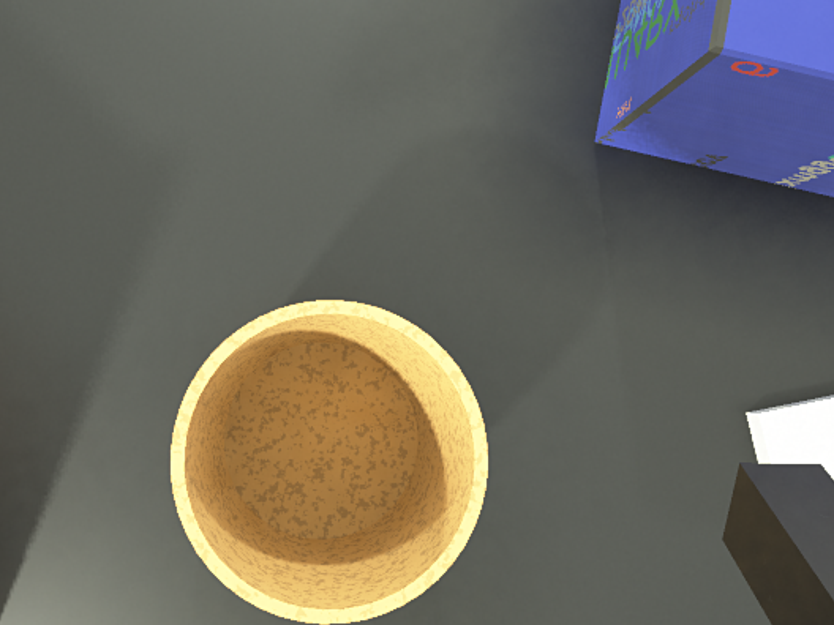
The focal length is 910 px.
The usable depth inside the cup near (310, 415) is 0.049 meters.
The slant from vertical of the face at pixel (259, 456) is 90 degrees.
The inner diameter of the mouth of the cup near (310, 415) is 0.046 meters.
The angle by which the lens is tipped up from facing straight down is 9 degrees.
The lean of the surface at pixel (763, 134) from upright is 0 degrees.
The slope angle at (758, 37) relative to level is 0 degrees.
